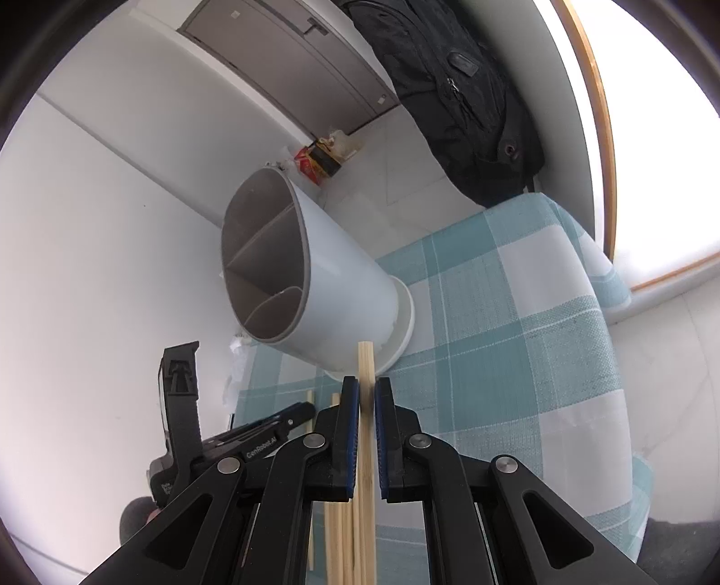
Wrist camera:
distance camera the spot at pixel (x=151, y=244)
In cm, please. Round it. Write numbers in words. ninety-eight centimetres
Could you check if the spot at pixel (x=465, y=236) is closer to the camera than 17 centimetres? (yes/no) no
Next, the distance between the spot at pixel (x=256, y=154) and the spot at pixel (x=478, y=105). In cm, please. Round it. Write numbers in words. one hundred ninety centimetres
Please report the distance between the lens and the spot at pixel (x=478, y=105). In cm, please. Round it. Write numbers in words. twenty-eight centimetres
